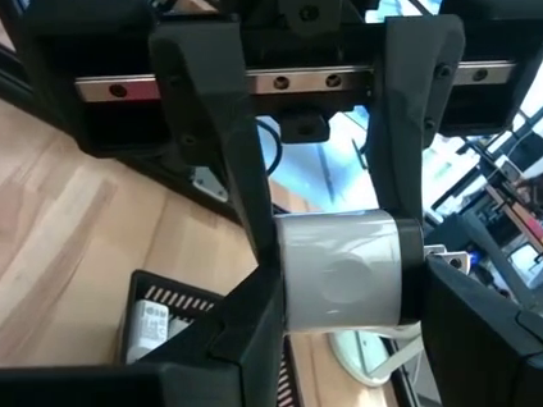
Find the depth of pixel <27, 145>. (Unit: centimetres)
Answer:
45.2 centimetres.
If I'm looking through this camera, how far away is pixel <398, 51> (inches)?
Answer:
5.3 inches.
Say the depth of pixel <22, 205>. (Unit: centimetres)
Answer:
39.5 centimetres.
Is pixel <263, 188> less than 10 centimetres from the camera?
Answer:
No.
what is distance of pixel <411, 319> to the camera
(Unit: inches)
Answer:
3.9 inches.
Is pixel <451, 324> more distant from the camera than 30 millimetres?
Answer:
Yes.
